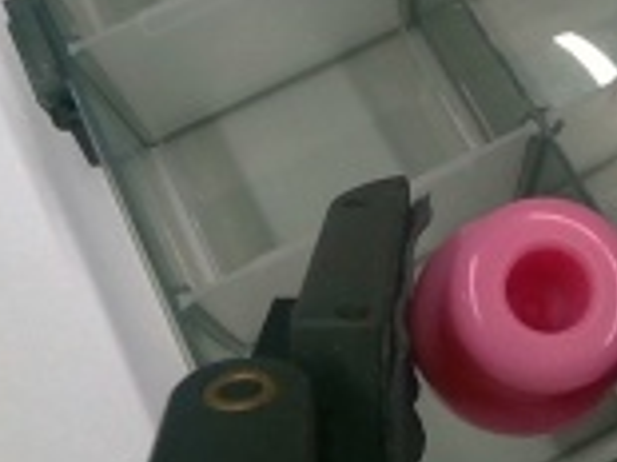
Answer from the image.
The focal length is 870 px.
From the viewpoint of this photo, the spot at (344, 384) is 2.5 inches away.
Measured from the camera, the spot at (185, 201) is 7.3 inches away.
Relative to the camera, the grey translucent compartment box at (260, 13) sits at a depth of 6.3 inches.
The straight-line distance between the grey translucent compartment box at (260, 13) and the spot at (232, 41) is 0.3 inches.
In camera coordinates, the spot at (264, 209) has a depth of 7.1 inches.
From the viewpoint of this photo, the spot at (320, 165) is 7.2 inches away.
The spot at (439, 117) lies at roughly 7.1 inches from the camera.
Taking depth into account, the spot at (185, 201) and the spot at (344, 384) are 4.9 inches apart.
